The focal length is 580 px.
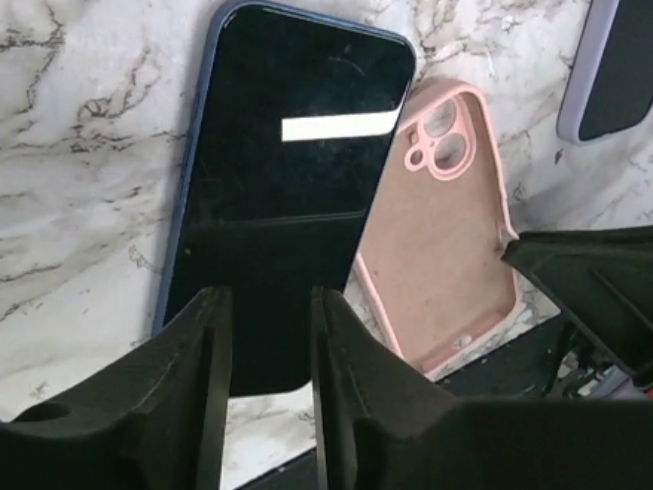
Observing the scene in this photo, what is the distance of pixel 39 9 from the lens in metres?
0.14

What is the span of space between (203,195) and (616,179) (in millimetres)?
310

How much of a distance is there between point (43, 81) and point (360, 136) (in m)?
0.10

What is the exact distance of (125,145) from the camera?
0.547 ft

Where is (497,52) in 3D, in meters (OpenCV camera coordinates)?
(0.073, -0.083, 0.251)

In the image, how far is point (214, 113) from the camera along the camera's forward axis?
0.17 metres

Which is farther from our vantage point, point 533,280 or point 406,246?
point 533,280

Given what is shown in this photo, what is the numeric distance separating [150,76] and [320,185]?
2.62 inches

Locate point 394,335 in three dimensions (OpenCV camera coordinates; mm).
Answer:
(32, 43, 283)

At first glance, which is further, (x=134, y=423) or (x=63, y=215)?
(x=63, y=215)

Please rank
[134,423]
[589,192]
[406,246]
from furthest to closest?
[589,192] → [406,246] → [134,423]

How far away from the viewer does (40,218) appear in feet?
0.53

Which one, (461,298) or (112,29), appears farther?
(461,298)

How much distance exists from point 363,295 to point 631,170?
0.797 feet

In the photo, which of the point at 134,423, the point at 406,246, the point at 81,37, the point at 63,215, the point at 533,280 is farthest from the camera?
the point at 533,280

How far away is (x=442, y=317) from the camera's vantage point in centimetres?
30.4

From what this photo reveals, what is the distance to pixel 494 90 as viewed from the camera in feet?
0.86

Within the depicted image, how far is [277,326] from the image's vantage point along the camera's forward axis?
222 millimetres

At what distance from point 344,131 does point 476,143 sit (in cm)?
8.0

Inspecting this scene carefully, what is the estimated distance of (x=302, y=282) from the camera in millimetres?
217

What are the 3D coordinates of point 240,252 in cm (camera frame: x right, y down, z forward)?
(-2.9, 0.2, 19.7)

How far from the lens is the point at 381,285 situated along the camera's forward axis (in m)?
0.26

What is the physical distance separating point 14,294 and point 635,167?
15.19 inches
